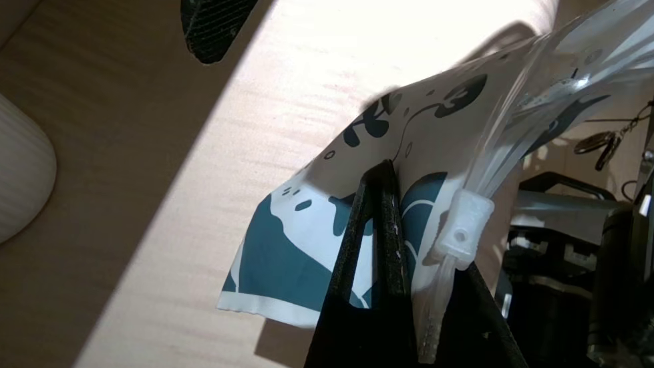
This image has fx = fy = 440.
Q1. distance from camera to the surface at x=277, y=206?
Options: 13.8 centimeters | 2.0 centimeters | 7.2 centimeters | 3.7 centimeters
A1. 13.8 centimeters

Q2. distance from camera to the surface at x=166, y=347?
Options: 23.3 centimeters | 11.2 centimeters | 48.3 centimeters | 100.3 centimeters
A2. 23.3 centimeters

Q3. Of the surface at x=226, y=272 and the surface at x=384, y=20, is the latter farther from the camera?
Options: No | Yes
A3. Yes

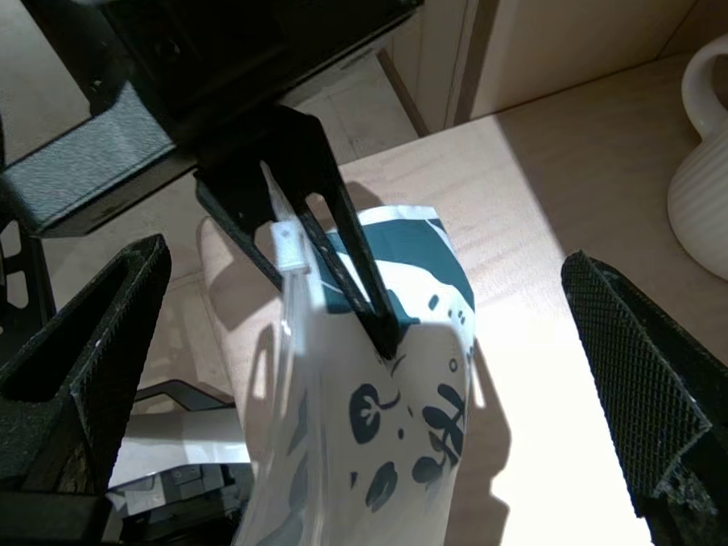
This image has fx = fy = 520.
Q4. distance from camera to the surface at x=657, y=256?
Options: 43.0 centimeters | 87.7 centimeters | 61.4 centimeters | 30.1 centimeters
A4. 30.1 centimeters

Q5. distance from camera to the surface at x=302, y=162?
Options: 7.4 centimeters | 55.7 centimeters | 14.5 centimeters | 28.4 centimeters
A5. 14.5 centimeters

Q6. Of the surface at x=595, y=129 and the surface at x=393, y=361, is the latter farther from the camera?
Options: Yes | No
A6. No

